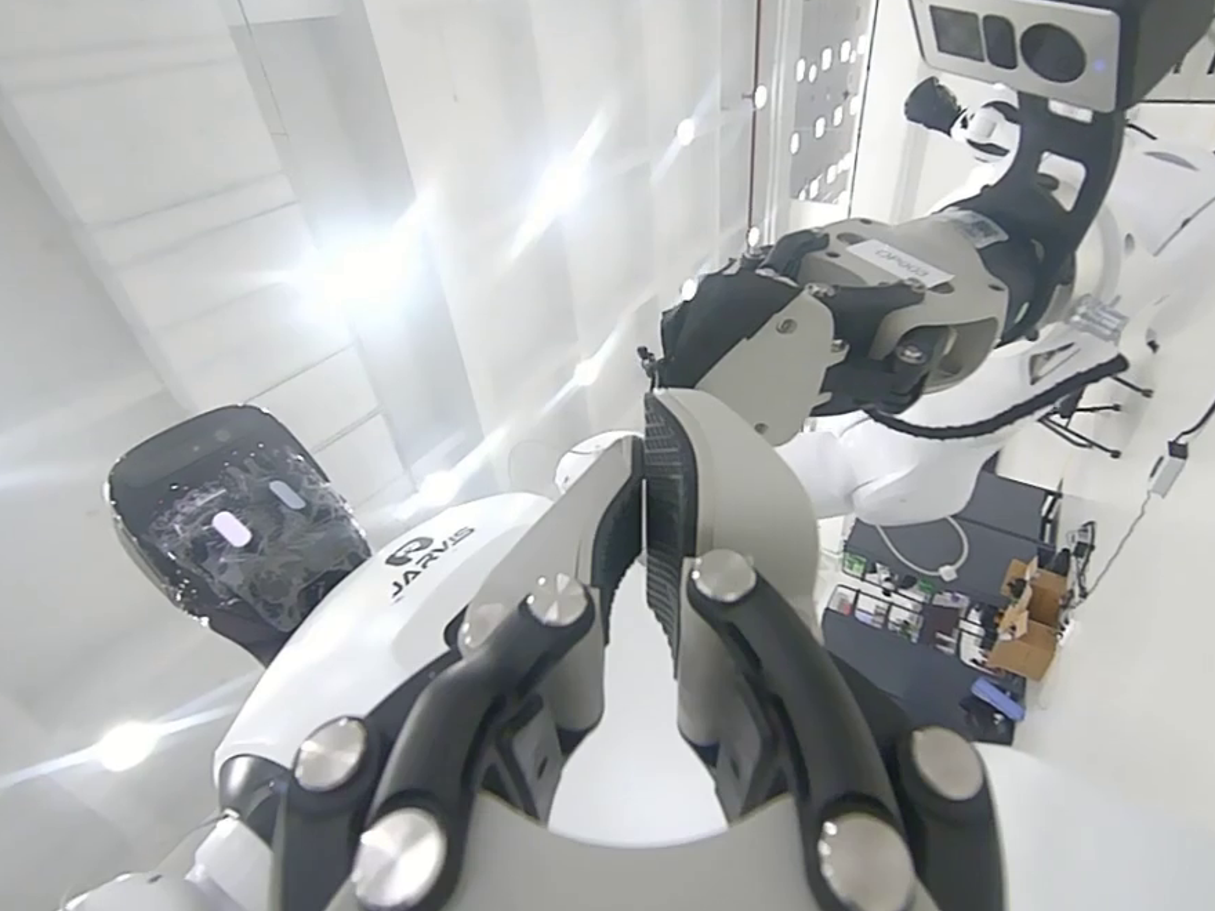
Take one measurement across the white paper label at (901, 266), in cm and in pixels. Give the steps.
Real span ≈ 3.6 cm
Endpoints: (855, 243), (939, 285)
Span in the image = √((939 − 855)² + (285 − 243)²) = 94 px
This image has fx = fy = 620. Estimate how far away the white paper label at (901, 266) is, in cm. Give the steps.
Distance = focal length × real span ÷ span in the image = 620 × 3.6 ÷ 94 = 23.7 cm
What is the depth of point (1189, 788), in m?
1.95
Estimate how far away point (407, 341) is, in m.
4.82
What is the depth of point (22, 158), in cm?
302.0
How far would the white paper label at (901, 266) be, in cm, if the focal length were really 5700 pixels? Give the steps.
Distance = focal length × real span ÷ span in the image = 5700 × 3.6 ÷ 94 = 218.3 cm
